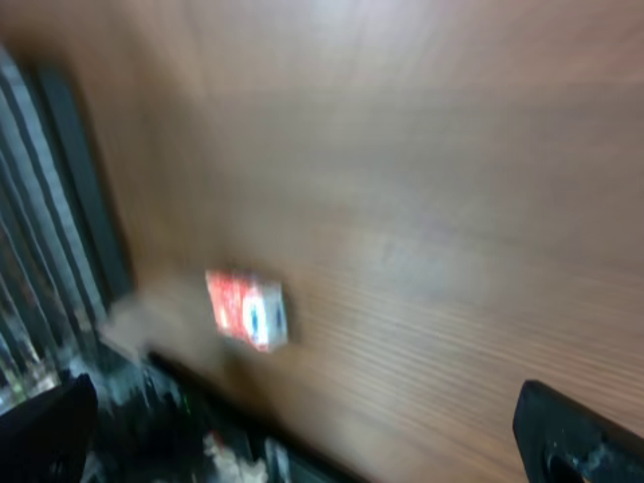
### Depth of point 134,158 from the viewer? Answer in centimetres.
approximately 44.0 centimetres

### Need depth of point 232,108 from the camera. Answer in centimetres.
approximately 32.3 centimetres

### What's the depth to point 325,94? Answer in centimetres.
approximately 26.8 centimetres

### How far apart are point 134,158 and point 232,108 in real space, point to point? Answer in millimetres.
approximately 173 millimetres

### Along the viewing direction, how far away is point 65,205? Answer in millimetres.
approximately 475 millimetres

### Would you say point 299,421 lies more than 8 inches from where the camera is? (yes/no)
yes

